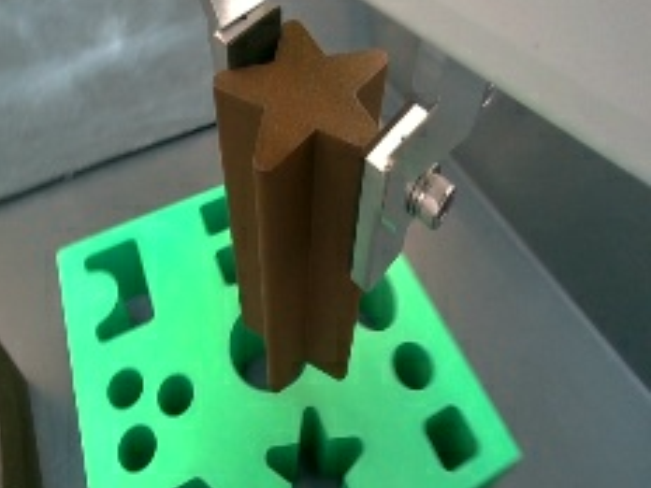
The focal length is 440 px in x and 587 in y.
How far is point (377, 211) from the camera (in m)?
0.12
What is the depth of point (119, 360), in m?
0.28
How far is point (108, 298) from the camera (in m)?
0.30
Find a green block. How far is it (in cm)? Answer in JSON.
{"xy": [175, 436], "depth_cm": 25.4}
